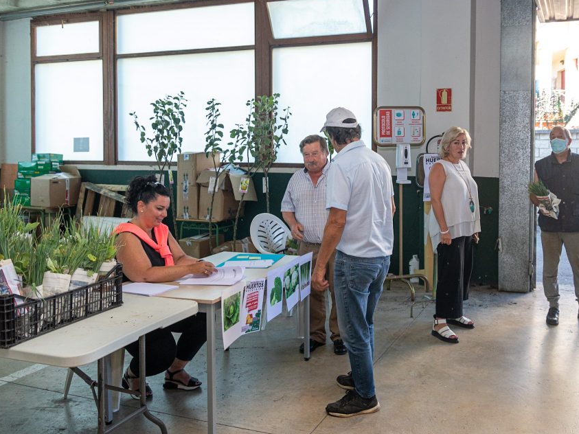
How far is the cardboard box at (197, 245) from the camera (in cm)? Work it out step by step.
Endpoints: (180, 246), (211, 246)
Actual span ≈ 34.4 cm
Apparent span = 211 − 180 = 31 px
Focal length ≈ 590 px
Depth = focal length × actual span ÷ apparent span = 590 × 34.4 ÷ 31 = 654.7 cm
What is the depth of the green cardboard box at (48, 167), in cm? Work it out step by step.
Endpoints: (35, 165), (60, 164)
Actual span ≈ 32.0 cm
Apparent span = √((60 − 35)² + (165 − 164)²) = 25 px
Depth = focal length × actual span ÷ apparent span = 590 × 32.0 ÷ 25 = 755.2 cm
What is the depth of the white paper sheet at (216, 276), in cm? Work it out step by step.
Endpoints: (181, 279), (242, 279)
Actual span ≈ 31.3 cm
Apparent span = 242 − 181 = 61 px
Depth = focal length × actual span ÷ apparent span = 590 × 31.3 ÷ 61 = 302.7 cm
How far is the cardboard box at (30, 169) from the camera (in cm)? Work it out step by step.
Endpoints: (17, 171), (41, 171)
Actual span ≈ 29.8 cm
Apparent span = 41 − 17 = 24 px
Depth = focal length × actual span ÷ apparent span = 590 × 29.8 ÷ 24 = 732.6 cm
